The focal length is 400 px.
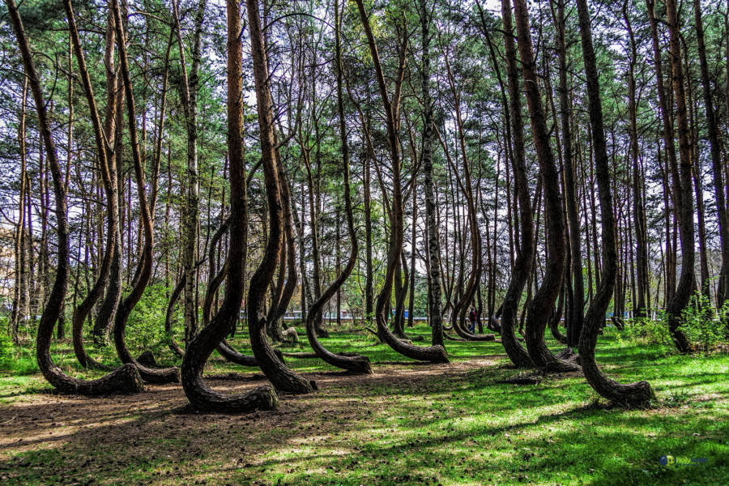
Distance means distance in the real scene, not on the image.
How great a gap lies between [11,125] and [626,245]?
107 feet

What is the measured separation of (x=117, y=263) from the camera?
11.8 metres

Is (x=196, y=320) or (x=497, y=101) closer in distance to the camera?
(x=196, y=320)

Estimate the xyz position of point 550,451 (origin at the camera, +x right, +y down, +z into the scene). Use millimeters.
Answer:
(1983, 2225, 4230)

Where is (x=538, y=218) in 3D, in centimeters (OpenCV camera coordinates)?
(758, -108, 1730)

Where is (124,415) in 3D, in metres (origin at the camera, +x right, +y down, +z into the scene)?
(-3.71, 2.67, 6.12)

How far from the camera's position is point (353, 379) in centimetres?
962

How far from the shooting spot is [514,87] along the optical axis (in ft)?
30.4

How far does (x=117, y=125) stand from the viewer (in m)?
10.8

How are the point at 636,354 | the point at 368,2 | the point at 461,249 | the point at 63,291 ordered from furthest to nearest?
1. the point at 461,249
2. the point at 368,2
3. the point at 636,354
4. the point at 63,291

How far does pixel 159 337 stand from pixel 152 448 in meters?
6.60

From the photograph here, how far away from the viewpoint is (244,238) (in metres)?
6.55

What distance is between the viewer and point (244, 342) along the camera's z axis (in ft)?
60.3

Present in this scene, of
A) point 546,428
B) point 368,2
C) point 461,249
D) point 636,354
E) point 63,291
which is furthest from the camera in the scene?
point 461,249

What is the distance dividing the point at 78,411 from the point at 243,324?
25.1 metres

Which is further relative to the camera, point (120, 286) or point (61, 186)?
point (120, 286)

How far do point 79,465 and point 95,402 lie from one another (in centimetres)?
358

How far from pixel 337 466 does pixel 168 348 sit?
8466 mm

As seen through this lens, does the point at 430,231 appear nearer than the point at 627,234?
Yes

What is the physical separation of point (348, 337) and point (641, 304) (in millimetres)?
13537

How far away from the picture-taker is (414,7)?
14938 mm

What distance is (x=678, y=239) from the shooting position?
2392cm

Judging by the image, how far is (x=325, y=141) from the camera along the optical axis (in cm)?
2105
